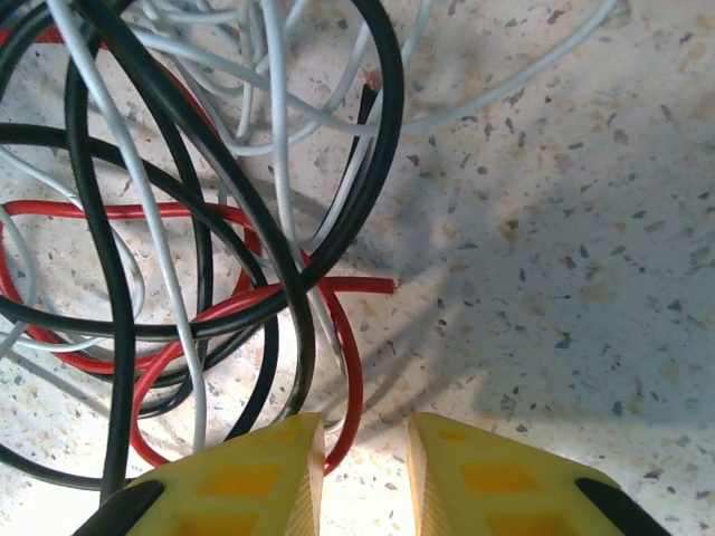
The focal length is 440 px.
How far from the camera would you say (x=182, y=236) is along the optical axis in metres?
0.106

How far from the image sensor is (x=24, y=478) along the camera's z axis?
0.143 meters

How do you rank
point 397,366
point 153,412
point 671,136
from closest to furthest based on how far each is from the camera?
point 671,136, point 397,366, point 153,412

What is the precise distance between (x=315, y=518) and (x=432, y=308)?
0.047 metres

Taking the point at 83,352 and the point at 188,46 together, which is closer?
the point at 188,46

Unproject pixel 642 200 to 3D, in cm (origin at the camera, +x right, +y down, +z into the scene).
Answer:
(5.1, -1.3, 7.8)

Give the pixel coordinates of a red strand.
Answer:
(335,285)

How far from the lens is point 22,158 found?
116 millimetres

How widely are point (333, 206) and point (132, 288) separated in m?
0.061

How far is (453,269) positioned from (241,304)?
46mm

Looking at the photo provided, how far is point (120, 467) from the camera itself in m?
0.081

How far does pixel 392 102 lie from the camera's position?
0.073 meters

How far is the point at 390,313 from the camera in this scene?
0.095 m

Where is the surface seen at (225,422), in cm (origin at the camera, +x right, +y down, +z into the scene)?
(-3.5, 3.9, 11.4)

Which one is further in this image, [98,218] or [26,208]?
[26,208]

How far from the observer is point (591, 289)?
8.3 cm

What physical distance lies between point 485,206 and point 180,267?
0.074 metres

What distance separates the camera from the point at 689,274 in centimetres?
7.8
